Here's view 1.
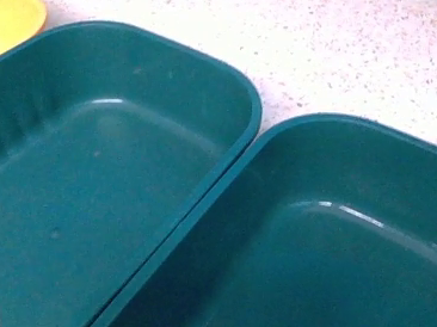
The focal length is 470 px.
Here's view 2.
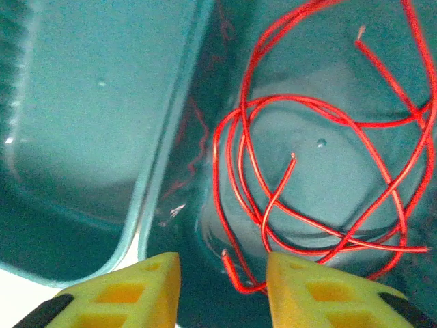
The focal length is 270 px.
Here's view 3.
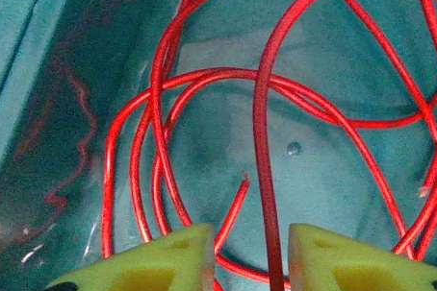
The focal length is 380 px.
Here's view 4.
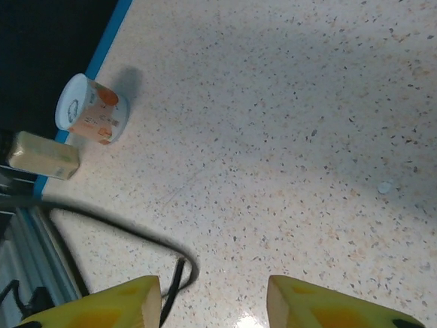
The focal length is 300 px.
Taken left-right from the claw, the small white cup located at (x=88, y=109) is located fifteen centimetres left.
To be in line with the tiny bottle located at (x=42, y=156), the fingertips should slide twenty-three centimetres left.
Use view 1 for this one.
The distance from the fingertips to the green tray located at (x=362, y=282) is eighteen centimetres.
